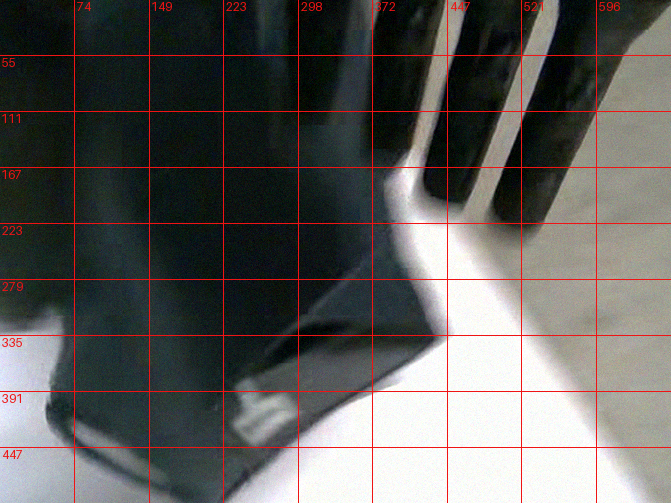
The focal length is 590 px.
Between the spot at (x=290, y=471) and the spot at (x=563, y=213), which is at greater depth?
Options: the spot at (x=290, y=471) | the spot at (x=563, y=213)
the spot at (x=563, y=213)
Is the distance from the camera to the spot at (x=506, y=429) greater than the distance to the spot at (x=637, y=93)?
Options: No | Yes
No
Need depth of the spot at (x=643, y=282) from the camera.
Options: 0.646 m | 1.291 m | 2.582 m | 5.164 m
0.646 m
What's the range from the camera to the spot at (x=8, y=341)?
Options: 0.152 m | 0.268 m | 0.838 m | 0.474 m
0.268 m
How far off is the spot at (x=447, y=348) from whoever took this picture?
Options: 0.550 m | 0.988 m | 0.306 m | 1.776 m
0.550 m
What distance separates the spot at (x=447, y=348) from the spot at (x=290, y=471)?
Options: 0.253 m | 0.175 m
0.253 m
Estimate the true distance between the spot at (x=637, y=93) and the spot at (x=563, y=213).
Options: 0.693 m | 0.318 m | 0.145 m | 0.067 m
0.145 m
